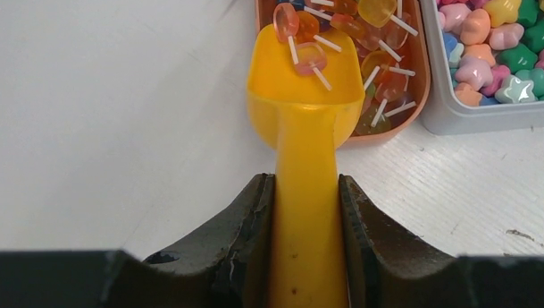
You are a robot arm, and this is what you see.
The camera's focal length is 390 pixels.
Which is the more distant of the spot at pixel (x=293, y=115) and the spot at pixel (x=76, y=166)? Reply in plain English. Answer: My answer is the spot at pixel (x=76, y=166).
What is the direct line distance between the spot at pixel (x=230, y=21) and the spot at pixel (x=270, y=158)? Reply in plain English. Answer: Looks like 0.11 metres.
From where this photo was taken, how far away is the spot at pixel (x=270, y=158)? Reply in plain English. Answer: About 0.27 metres from the camera.
Can you tell how far the spot at pixel (x=414, y=157) is from the camera? Reply in plain English. Answer: The depth is 0.25 metres.
